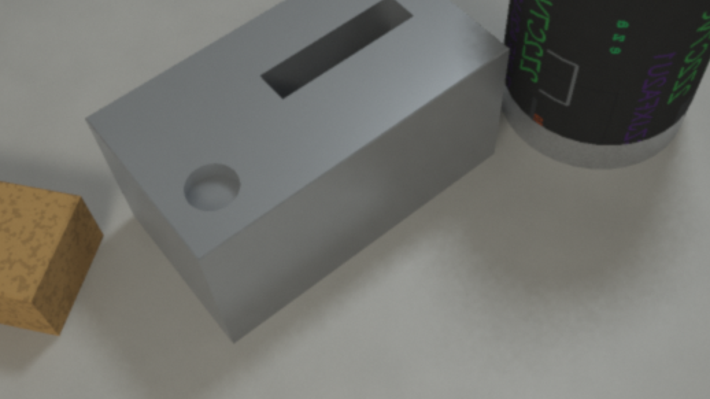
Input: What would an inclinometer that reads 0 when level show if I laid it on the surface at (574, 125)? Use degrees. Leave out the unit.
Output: 90
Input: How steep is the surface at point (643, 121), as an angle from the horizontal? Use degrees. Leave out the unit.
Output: 90
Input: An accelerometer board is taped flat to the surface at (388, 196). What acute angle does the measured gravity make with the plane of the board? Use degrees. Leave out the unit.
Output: 0
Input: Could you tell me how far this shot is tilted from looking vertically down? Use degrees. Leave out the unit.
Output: 32
